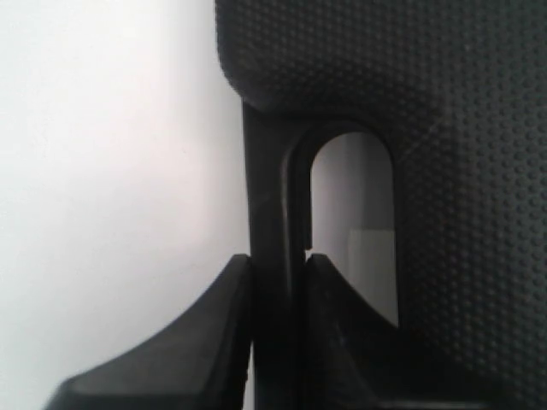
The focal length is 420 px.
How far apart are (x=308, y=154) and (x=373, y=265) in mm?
40

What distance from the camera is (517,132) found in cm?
6.4

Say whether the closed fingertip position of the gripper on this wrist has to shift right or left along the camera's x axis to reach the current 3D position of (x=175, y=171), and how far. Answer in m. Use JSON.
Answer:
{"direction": "left", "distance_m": 0.035}

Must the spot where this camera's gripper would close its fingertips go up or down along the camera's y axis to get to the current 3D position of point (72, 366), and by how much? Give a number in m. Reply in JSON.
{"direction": "down", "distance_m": 0.036}

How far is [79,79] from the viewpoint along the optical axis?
0.528 ft

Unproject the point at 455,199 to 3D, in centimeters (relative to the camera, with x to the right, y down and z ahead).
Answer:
(2.8, 0.2, 6.6)

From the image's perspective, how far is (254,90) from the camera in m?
0.085

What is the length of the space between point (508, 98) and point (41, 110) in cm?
16.5

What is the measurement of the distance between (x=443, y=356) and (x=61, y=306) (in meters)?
0.152

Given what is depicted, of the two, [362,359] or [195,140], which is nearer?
[362,359]

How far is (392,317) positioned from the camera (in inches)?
4.81

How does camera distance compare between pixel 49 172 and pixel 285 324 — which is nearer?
pixel 285 324

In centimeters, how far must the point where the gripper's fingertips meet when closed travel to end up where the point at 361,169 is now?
4.7

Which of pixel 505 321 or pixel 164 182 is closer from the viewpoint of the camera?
pixel 505 321

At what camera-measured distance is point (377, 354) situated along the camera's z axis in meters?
0.066

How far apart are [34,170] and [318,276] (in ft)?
0.431

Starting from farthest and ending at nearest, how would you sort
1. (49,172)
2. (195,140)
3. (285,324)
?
(49,172) → (195,140) → (285,324)

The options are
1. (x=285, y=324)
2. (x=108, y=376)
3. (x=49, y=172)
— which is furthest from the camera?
(x=49, y=172)

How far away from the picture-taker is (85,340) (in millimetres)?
164

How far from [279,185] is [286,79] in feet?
0.100

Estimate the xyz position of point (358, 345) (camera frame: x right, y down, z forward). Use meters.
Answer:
(0.014, 0.026, 0.069)

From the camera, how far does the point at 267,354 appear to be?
109 millimetres

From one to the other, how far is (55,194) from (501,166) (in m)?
0.158

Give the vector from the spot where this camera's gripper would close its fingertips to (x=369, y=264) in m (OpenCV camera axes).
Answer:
(0.027, -0.011, 0.004)

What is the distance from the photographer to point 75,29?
16.1 centimetres

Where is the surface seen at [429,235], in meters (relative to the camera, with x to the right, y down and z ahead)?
(0.026, 0.008, 0.070)

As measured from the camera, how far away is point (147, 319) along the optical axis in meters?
0.153
